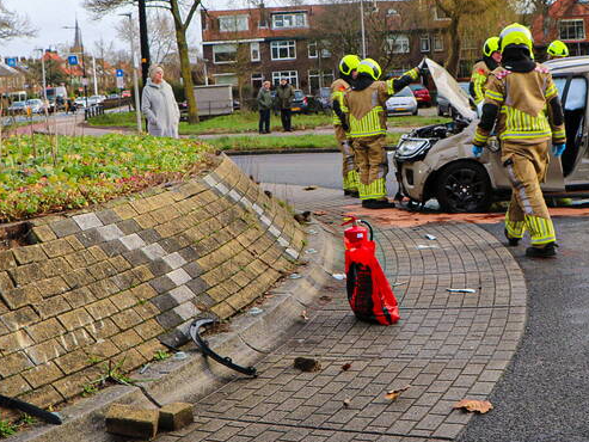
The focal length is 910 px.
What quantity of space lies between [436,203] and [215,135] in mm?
19457

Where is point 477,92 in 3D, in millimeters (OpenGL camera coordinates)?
(2246, 1577, -10989)

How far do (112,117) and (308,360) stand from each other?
40.4 metres

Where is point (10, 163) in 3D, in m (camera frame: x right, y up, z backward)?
(-2.37, 0.49, -7.85)

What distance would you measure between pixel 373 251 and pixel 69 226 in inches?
78.6

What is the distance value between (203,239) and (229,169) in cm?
238

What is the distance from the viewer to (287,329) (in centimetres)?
631

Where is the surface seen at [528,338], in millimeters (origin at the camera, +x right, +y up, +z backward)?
(1488, -747, -5743)

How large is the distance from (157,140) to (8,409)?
6.98 metres

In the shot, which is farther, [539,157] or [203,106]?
[203,106]

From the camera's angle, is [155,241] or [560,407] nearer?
[560,407]

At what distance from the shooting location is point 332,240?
9487 millimetres

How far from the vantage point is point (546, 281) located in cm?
727

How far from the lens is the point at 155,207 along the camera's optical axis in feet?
21.0

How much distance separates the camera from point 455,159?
10.7m

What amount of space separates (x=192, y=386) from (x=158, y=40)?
2390 inches

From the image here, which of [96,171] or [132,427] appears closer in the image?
[132,427]

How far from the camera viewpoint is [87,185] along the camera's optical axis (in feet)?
22.1

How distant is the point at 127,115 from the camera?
46840mm

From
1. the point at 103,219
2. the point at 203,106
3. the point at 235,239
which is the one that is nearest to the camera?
the point at 103,219

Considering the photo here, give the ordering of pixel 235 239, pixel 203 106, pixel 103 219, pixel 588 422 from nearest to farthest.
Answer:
1. pixel 588 422
2. pixel 103 219
3. pixel 235 239
4. pixel 203 106

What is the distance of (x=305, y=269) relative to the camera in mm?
7700

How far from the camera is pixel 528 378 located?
5.00 metres
